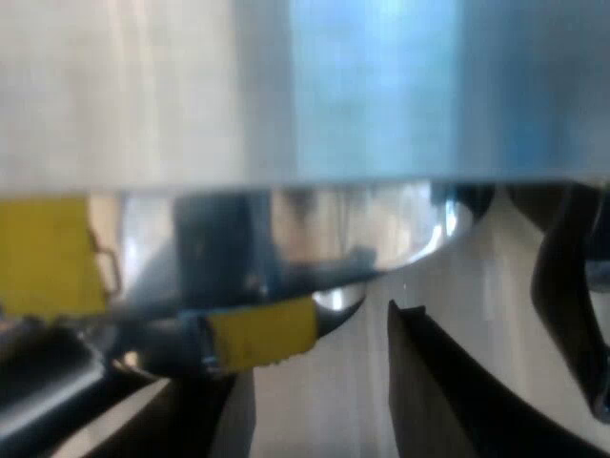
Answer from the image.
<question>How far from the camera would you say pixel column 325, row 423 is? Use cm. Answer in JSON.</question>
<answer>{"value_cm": 18.2}</answer>
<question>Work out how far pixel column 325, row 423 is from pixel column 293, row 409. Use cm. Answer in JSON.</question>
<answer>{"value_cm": 1.1}</answer>
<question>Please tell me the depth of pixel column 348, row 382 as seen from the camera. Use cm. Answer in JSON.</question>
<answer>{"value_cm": 18.0}</answer>
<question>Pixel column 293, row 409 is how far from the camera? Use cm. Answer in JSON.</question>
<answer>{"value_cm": 18.0}</answer>
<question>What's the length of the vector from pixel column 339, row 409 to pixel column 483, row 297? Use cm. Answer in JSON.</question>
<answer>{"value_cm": 5.6}</answer>
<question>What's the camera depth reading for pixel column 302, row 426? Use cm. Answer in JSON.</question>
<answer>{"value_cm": 18.1}</answer>
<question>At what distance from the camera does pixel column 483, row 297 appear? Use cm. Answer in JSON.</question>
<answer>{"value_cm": 17.8}</answer>
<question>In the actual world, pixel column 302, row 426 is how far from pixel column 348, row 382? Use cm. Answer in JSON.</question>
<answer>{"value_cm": 2.0}</answer>
